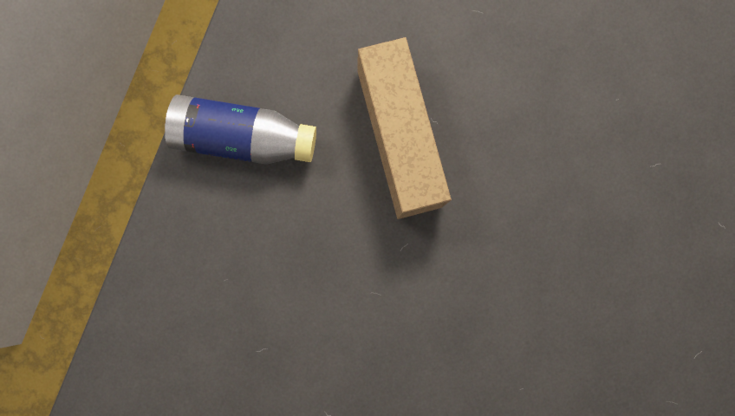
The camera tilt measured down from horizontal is 84 degrees.
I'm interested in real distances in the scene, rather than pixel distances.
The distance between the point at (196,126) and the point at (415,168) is 0.179 metres.
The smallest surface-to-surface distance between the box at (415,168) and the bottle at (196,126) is 0.048 metres.
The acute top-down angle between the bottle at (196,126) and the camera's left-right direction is 9 degrees.
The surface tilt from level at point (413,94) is 0 degrees.
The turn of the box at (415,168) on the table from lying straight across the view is 75 degrees.
